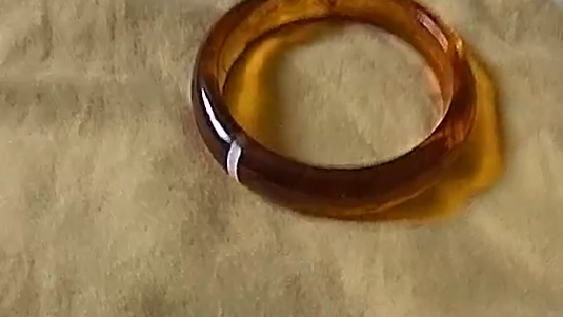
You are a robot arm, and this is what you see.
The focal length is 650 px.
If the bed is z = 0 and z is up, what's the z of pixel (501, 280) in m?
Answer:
around 0.000m
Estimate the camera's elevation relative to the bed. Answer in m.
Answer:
around 0.135m
